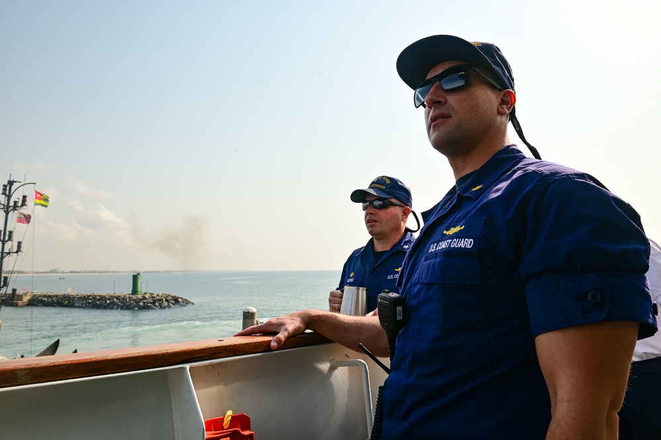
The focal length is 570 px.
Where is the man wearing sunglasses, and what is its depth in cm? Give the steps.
Position in the image: (381, 243)
Edge pixels: (365, 308), (397, 178)
Apparent size = √((397 - 365)² + (308 - 178)²) = 134 px
Real size ≈ 57.3 cm
Distance = focal length · real size / apparent size = 570 · 57.3 / 134 = 243.7 cm
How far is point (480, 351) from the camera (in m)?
0.833
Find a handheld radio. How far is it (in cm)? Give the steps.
Position in the image: (390, 316)
Edge pixels: (389, 290), (392, 359)
Apparent size = √((392 - 389)² + (359 - 290)²) = 69 px
Real size ≈ 12.4 cm
Distance = focal length · real size / apparent size = 570 · 12.4 / 69 = 102.4 cm
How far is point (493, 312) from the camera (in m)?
0.836
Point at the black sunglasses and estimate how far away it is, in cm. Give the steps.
Position in the image: (448, 81)
Edge pixels: (413, 93), (484, 72)
Apparent size = √((484 - 413)² + (93 - 72)²) = 74 px
Real size ≈ 14.2 cm
Distance = focal length · real size / apparent size = 570 · 14.2 / 74 = 109.4 cm
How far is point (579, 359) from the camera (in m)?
0.730
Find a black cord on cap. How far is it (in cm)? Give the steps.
Position in the image: (521, 133)
Edge pixels: (510, 112), (539, 159)
Apparent size = √((539 - 510)² + (159 - 112)²) = 55 px
Real size ≈ 10.8 cm
Distance = focal length · real size / apparent size = 570 · 10.8 / 55 = 111.9 cm
